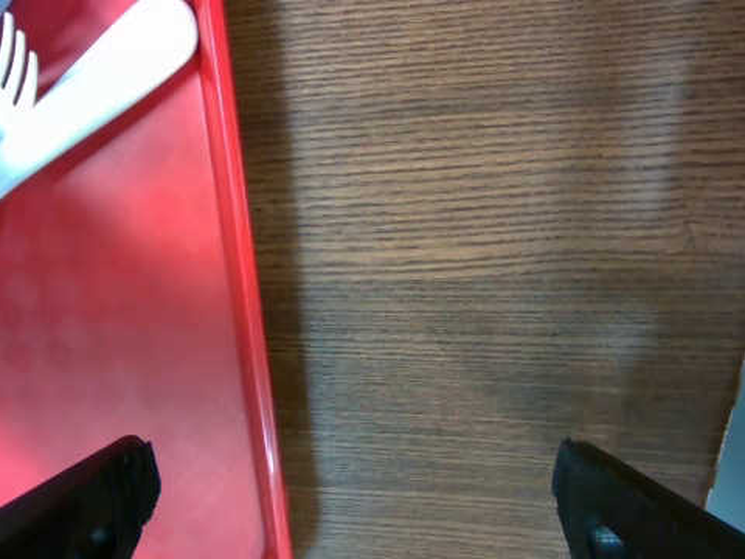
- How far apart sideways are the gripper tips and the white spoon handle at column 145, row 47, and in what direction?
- Maybe 6.3 centimeters left.
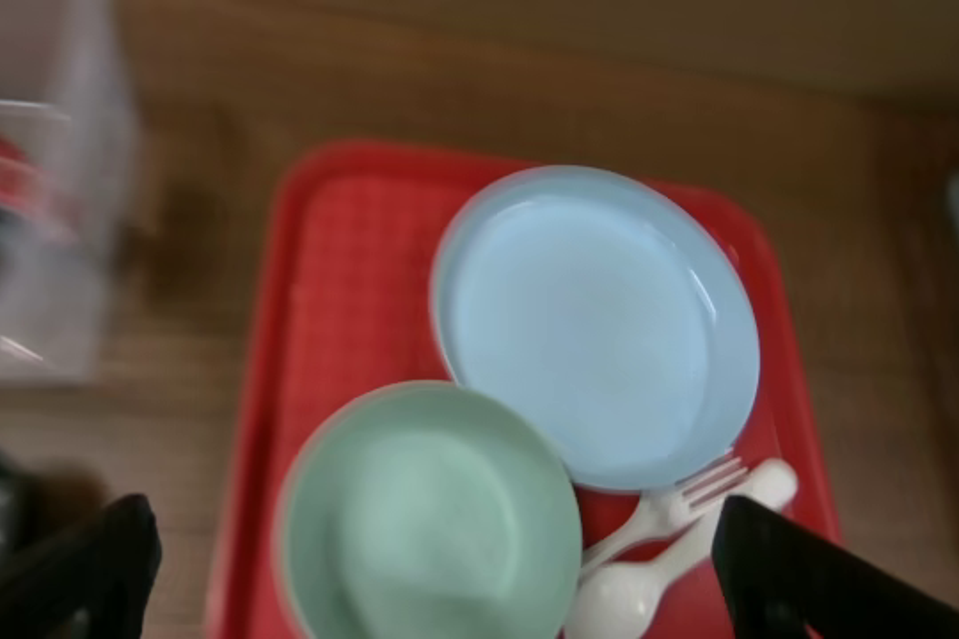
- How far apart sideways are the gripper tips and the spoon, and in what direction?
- Maybe 8.5 centimeters right.
